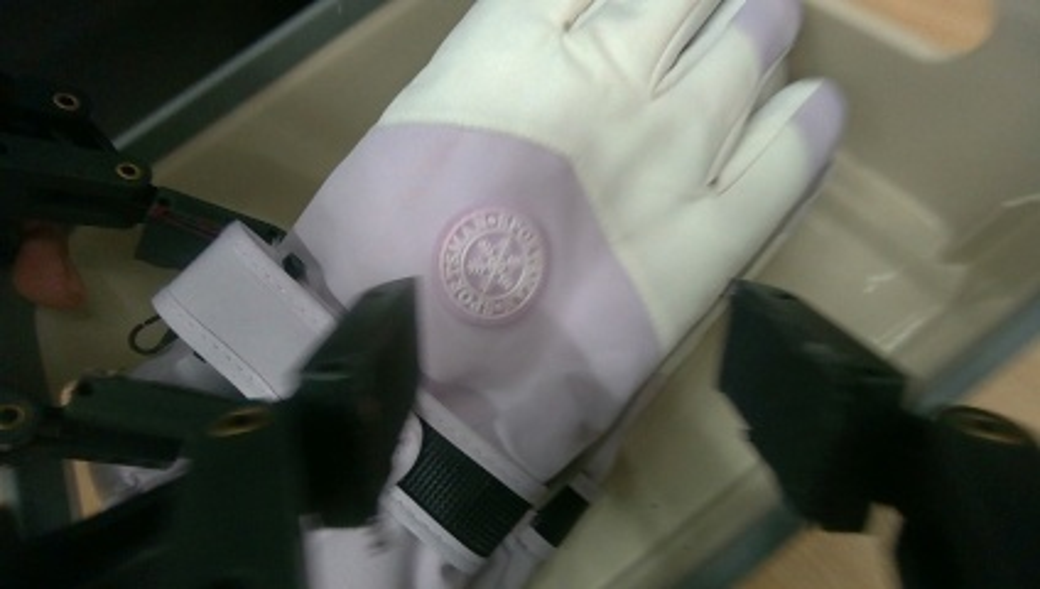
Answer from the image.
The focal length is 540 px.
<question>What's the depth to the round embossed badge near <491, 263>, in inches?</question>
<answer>Approximately 5.2 inches.</answer>
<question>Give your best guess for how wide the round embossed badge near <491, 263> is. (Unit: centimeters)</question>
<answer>Approximately 2.7 centimeters.</answer>
